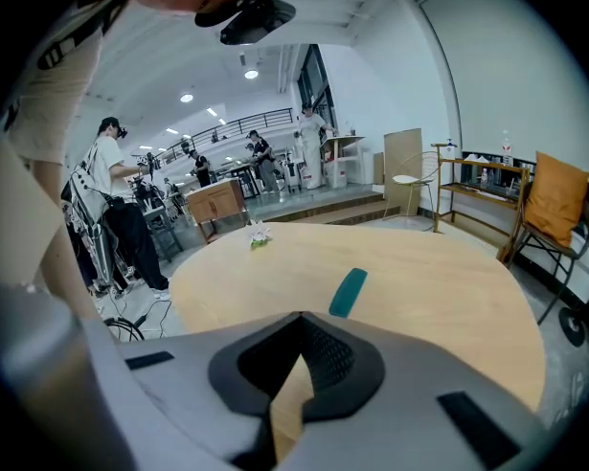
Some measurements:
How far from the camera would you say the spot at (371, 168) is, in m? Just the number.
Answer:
2.002
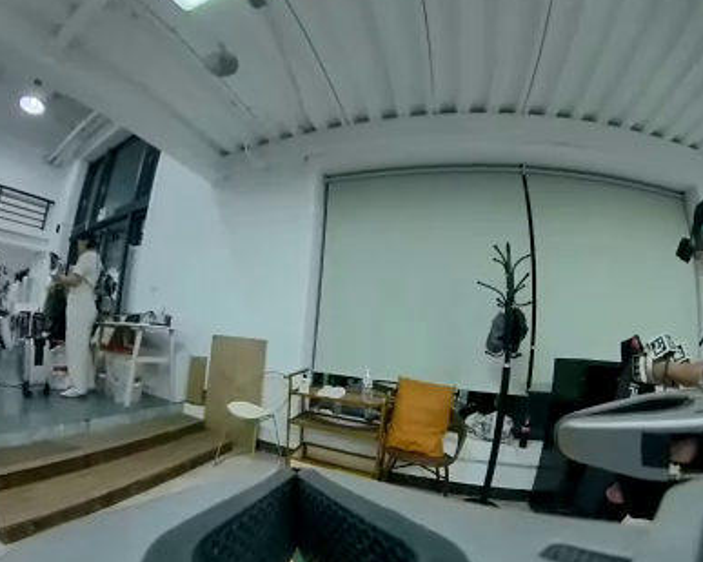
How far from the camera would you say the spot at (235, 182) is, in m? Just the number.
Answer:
2.659
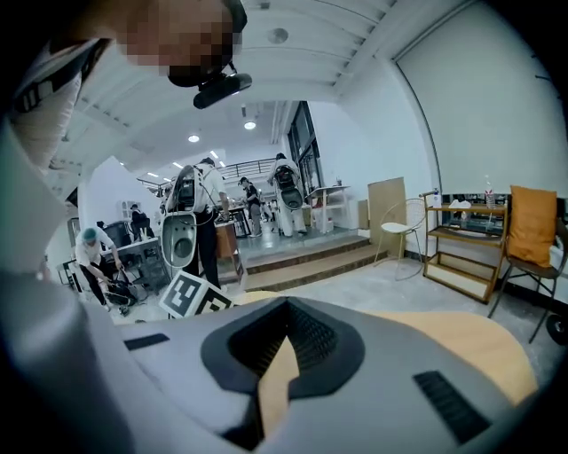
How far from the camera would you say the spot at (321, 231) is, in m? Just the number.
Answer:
2.383
